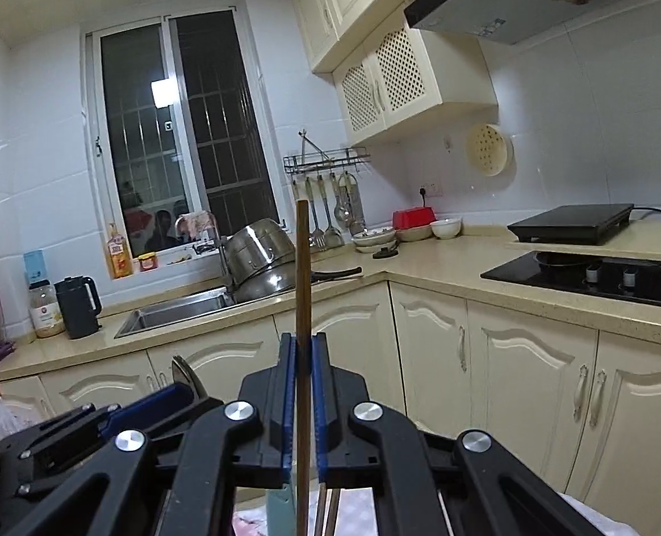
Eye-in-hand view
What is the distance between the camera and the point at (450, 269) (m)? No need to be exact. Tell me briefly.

The camera is separated from the point at (450, 269) by 1.06 metres.

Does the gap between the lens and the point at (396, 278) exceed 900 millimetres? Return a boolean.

true

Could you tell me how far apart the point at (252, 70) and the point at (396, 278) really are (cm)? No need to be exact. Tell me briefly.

The 3D distance between the point at (252, 70) and the point at (396, 278) comes to 130 centimetres.

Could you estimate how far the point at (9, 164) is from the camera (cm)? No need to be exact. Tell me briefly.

The camera sees the point at (9, 164) at a depth of 108 centimetres.

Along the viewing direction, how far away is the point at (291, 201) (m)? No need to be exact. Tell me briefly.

Along the camera's viewing axis, the point at (291, 201) is 1.69 metres out.

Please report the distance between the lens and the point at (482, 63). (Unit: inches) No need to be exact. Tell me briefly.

The camera sees the point at (482, 63) at a depth of 44 inches.

